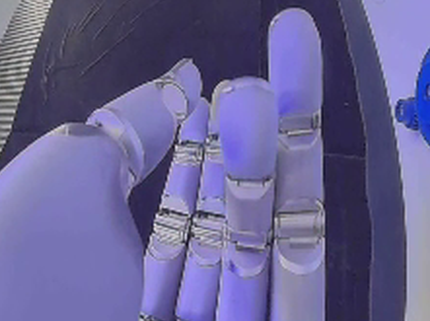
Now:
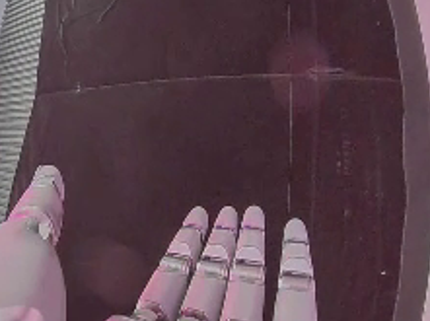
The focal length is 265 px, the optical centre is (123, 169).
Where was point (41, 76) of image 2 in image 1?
[19, 115]
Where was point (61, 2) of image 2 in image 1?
[49, 52]
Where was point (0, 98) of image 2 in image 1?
out of view
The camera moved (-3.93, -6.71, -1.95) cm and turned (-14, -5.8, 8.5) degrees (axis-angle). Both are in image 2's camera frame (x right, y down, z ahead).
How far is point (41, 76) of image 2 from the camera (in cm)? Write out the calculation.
Match in image 1: (19, 115)
Lens distortion: too large to triangulate
Depth by eye ~ 113.4 cm
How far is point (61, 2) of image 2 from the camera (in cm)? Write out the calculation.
Match in image 1: (49, 52)
Lens distortion: too large to triangulate
Depth by eye ~ 114.0 cm
